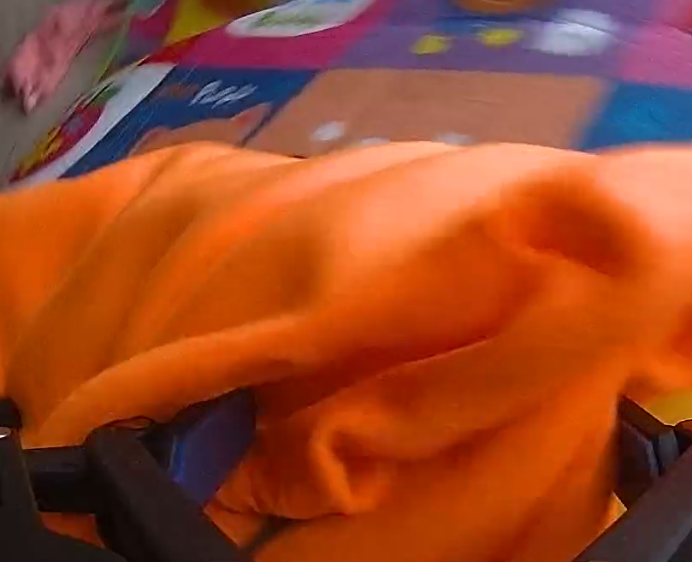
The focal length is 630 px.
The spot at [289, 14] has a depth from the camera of 48.1 cm.
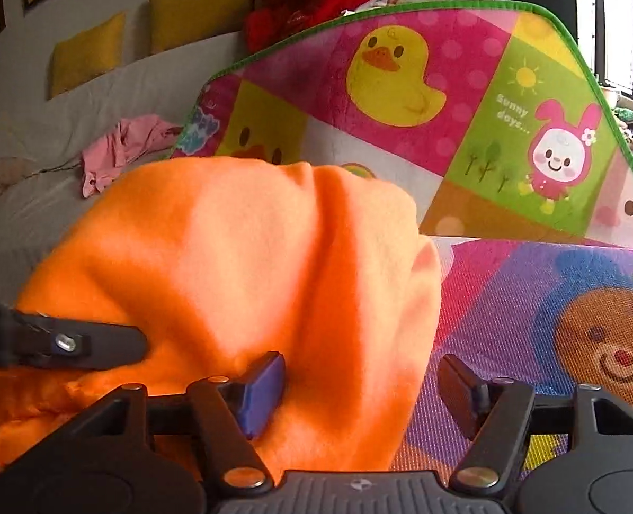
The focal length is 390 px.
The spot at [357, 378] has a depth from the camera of 11.5 cm.
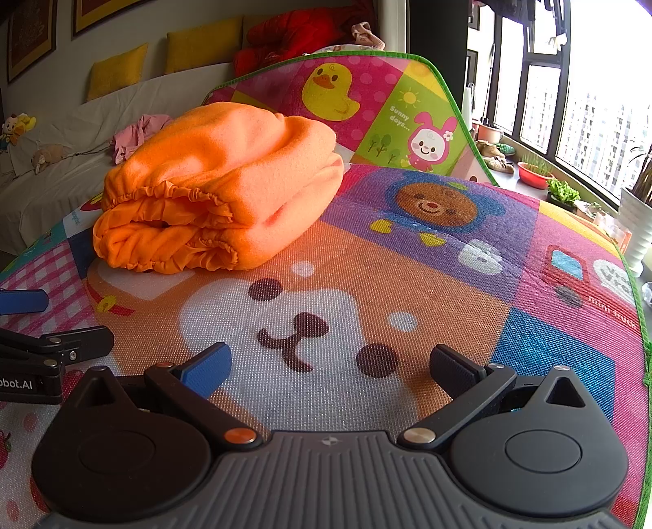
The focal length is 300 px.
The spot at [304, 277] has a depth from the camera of 20.5 cm.
